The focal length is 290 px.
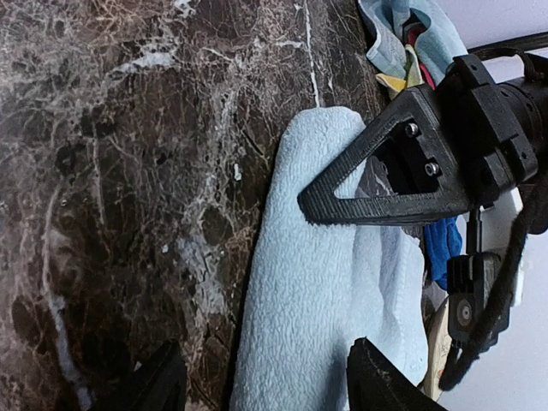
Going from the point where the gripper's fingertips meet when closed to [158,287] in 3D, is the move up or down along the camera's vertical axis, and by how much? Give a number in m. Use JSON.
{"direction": "up", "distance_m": 0.021}

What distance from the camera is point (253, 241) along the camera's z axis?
0.143m

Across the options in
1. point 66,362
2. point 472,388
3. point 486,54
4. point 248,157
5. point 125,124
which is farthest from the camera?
point 486,54

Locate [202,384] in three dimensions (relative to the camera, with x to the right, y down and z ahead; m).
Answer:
(-0.028, 0.078, 0.110)

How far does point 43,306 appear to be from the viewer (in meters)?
0.072

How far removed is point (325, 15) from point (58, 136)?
256 millimetres

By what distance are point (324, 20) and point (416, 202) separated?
20.8cm

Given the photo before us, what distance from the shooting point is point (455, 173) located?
11.5cm

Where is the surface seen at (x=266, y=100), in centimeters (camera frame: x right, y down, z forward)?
(0.0, -6.0, 16.0)

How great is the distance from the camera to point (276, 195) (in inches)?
5.37

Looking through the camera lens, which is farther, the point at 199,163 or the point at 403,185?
the point at 403,185

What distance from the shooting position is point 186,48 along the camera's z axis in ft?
0.401

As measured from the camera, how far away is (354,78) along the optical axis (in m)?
0.259

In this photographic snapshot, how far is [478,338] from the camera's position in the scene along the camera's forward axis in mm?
111

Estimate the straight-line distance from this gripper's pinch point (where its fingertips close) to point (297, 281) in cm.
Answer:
3.3

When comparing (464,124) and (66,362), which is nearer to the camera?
(66,362)

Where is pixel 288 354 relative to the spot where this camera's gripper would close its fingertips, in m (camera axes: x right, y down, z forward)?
(0.008, 0.003, 0.004)

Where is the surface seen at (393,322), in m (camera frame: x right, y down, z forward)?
(0.109, 0.099, 0.222)

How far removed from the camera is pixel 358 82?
26.4cm

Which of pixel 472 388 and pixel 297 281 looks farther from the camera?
pixel 472 388

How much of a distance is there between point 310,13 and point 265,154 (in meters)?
0.158

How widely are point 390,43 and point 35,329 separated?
432 millimetres

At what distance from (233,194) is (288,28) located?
137mm

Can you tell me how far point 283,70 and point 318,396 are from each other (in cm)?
17.9

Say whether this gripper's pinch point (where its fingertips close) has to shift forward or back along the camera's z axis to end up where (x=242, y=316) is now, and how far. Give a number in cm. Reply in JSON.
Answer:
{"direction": "forward", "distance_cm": 3.9}

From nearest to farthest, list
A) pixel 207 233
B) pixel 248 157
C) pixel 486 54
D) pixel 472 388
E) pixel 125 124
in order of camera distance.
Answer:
pixel 125 124 → pixel 207 233 → pixel 248 157 → pixel 472 388 → pixel 486 54

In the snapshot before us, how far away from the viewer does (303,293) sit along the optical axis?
111 mm
